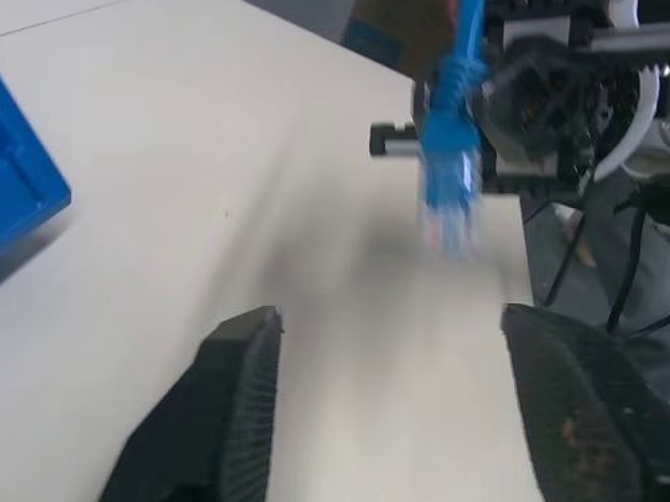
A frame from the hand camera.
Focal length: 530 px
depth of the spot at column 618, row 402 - 63 mm
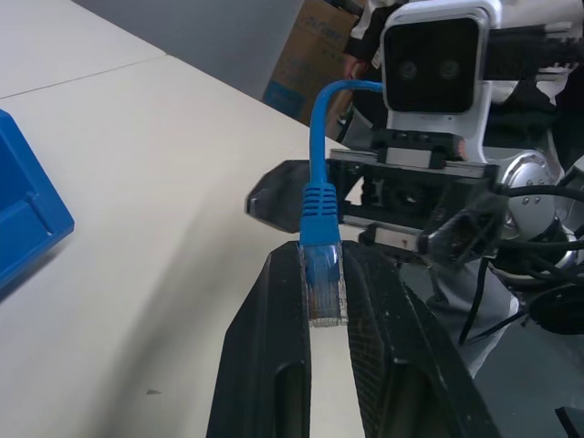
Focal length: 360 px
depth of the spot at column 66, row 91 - 346 mm
